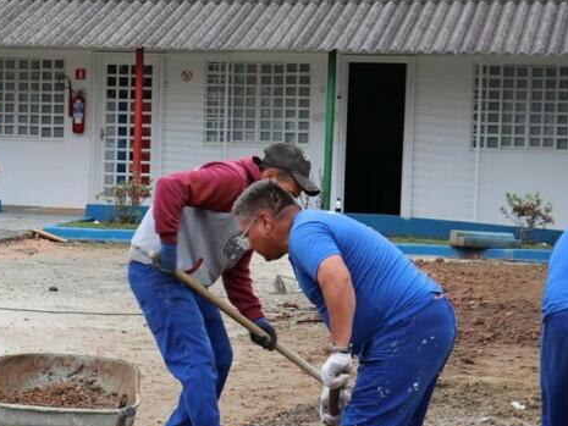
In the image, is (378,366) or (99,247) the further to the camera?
(99,247)

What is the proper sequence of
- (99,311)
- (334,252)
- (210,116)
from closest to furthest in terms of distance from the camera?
1. (334,252)
2. (99,311)
3. (210,116)

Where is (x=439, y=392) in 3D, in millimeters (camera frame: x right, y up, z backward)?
(973, -1131, -9582)

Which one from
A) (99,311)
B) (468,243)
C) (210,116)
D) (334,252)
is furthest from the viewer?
(210,116)

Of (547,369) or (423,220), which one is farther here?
(423,220)

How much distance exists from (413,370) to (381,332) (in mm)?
188

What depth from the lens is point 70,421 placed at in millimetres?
6056

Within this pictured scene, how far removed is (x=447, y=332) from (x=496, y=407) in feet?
11.2

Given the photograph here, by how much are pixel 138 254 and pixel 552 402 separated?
203cm

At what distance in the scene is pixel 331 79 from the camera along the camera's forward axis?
21.1 m

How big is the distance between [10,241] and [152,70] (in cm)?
492

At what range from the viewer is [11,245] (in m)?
19.2

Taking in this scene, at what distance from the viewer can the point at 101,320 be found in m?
13.0

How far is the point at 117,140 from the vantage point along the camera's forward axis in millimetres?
23397

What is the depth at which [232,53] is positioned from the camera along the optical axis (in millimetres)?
22772

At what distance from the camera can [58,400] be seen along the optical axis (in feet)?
22.5

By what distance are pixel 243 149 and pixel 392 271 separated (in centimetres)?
1727

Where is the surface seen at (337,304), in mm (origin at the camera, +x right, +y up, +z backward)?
(196, -336, -5552)

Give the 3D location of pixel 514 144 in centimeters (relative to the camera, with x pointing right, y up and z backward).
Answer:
(330, 98, -2214)

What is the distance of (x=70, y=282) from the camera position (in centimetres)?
1558

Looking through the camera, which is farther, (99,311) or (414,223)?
(414,223)

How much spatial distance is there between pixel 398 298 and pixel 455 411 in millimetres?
3169

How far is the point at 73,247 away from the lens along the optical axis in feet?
63.9
